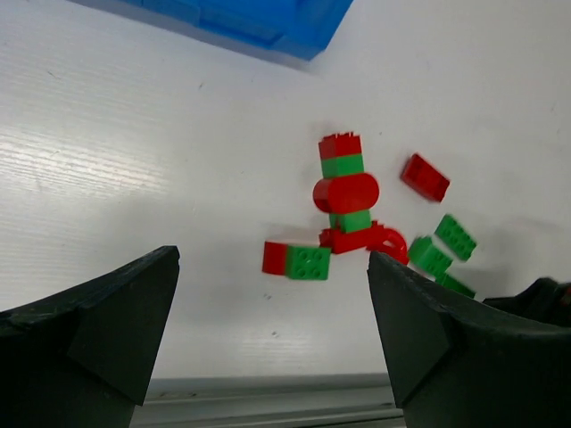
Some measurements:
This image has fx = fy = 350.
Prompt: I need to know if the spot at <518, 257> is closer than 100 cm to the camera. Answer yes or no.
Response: yes

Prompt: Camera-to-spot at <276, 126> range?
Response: 35.2 cm

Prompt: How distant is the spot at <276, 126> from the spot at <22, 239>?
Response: 23.9 cm

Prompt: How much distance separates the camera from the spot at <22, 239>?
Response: 27.1 cm

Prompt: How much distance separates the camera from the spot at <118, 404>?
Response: 9.8 cm

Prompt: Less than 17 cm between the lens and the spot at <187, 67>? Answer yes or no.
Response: no

